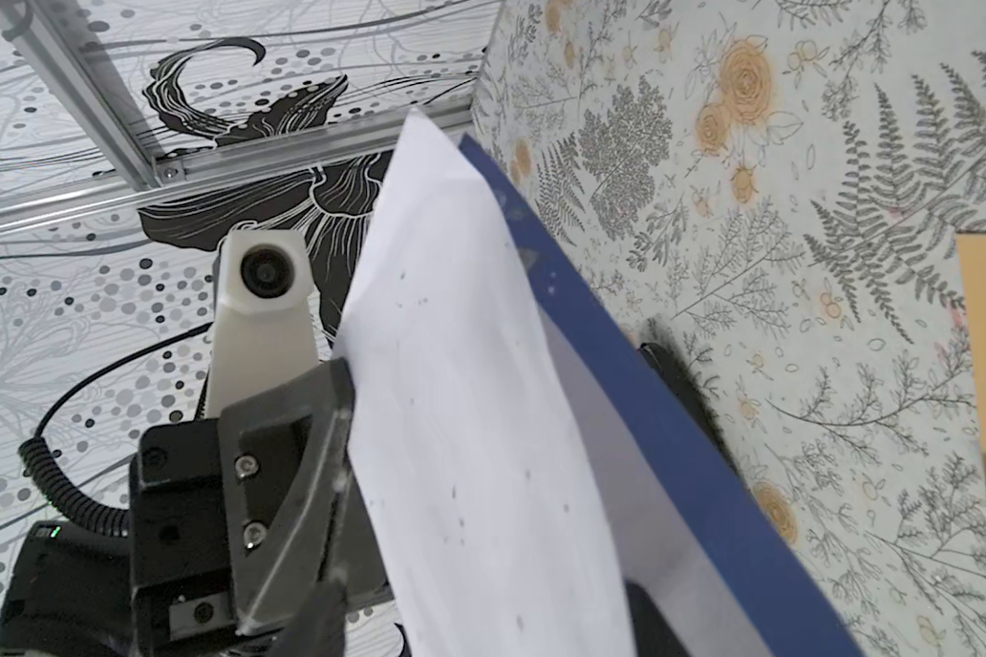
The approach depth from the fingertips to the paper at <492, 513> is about 28mm.
